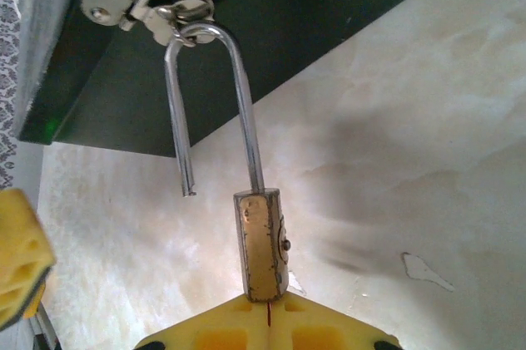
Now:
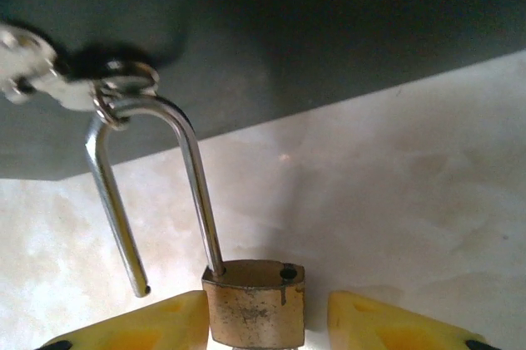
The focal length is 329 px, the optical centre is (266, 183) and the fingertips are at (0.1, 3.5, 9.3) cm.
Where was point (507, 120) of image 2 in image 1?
out of view
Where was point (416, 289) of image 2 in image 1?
[472, 167]
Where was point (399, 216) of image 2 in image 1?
[446, 100]
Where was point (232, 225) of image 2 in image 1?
[300, 153]
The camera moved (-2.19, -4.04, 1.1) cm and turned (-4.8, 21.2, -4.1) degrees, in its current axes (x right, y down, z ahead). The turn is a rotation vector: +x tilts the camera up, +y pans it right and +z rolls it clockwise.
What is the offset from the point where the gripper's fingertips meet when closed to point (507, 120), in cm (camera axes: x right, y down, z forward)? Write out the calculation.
Same point in image 1: out of view, so can't triangulate
Depth ≈ 8.6 cm
Right of the camera = (x − centre x) × depth / focal length = (507 − 266) × 8.6 / 329 = 6.3 cm
Down from the camera = (y − centre y) × depth / focal length = (120 − 183) × 8.6 / 329 = -1.6 cm
Offset = (right, down, depth) − fingertips = (6.3, -1.6, 8.6) − (0.1, 3.5, 9.3) = (6.2, -5.1, -0.7) cm
Would the fingertips close on that exact spot? no
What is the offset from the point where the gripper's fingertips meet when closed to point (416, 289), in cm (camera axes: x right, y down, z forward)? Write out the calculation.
Same point in image 1: (472, 167)
Lens distortion: small
Without the rotation = (472, 167) rotated by (4.8, -21.2, 4.1) degrees = (331, 152)
Disparity in y = 152 − 289 = -137 px
Pixels from centre = 152 − 183 = -31 px
Depth = (focal length × move down − pixels from centre × move ahead) / disparity = (329 × (-4.04) − (-31) × 1.1) / (-137) = (-1329.16 − (-34.1)) / (-137) = -1295.06 / (-137) = 9.5 cm
Right of the camera = (x − centre x) × depth / focal length = (416 − 266) × 9.5 / 329 = 4.3 cm
Down from the camera = (y − centre y) × depth / focal length = (289 − 183) × 9.5 / 329 = 3.1 cm
Offset = (right, down, depth) − fingertips = (4.3, 3.1, 9.5) − (0.1, 3.5, 9.3) = (4.2, -0.4, 0.2) cm
Would the fingertips close on that exact spot? maybe
